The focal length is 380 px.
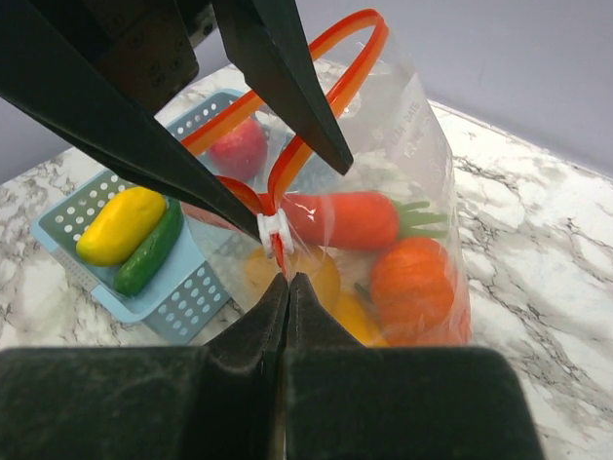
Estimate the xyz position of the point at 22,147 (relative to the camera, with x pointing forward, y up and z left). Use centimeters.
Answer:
(65.5, 14.2, 48.9)

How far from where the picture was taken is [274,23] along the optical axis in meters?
0.122

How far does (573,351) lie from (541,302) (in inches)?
1.87

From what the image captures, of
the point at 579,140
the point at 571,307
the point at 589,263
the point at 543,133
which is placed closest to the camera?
the point at 571,307

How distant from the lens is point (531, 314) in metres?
0.339

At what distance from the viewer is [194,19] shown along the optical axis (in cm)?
15.1

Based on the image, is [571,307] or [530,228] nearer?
[571,307]

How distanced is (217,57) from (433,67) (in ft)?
1.505

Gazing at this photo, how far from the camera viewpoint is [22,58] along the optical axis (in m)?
0.086

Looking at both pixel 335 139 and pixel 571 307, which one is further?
pixel 571 307

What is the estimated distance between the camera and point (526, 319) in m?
0.337

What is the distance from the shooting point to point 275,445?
0.072m

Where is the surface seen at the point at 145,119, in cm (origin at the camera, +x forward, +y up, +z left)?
(11.3, 3.3, 4.8)

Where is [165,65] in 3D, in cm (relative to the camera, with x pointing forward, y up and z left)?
(14.9, 6.4, 5.5)

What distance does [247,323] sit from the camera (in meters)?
0.095

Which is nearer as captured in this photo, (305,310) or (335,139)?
(305,310)

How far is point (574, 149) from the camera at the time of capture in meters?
0.452

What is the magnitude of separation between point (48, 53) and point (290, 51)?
71mm

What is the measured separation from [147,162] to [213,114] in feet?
1.448

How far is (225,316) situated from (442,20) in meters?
0.455

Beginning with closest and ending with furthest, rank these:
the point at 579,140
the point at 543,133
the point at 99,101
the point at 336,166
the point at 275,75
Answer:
the point at 99,101
the point at 275,75
the point at 336,166
the point at 579,140
the point at 543,133

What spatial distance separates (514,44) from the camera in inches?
17.25

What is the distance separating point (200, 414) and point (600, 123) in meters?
0.521
